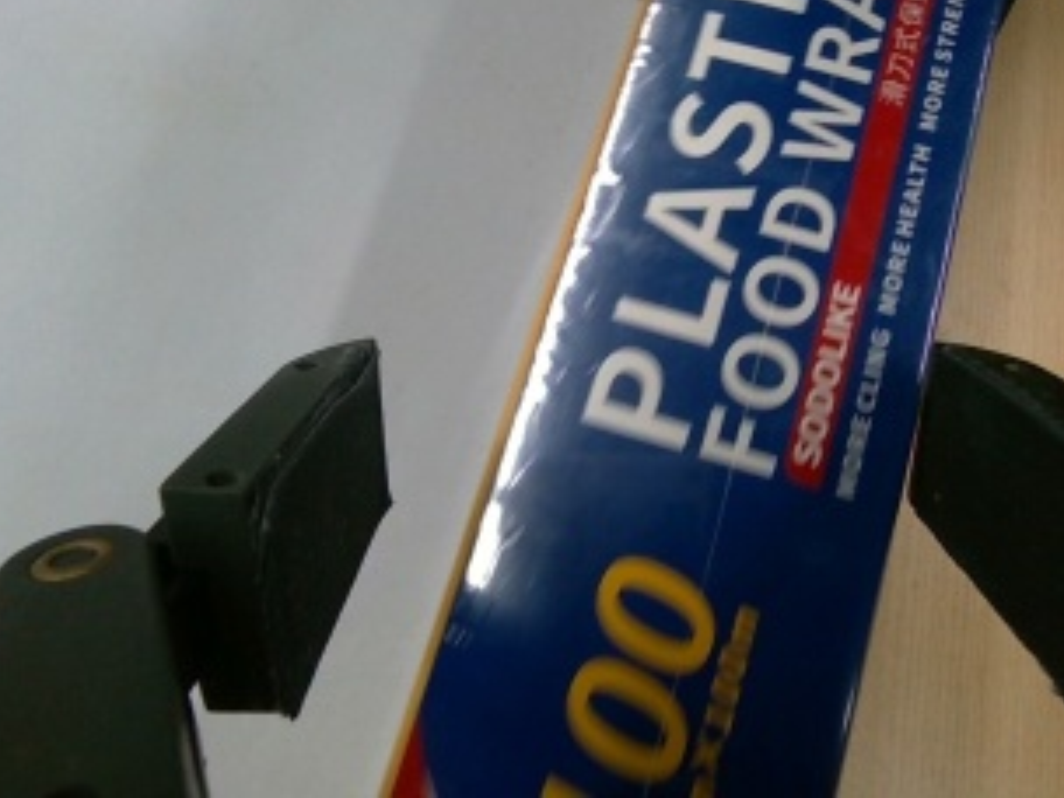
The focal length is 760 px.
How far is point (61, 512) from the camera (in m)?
0.18
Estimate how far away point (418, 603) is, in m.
0.18
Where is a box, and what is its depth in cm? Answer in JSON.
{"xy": [642, 666], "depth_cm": 9.1}
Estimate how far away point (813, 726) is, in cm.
9.0
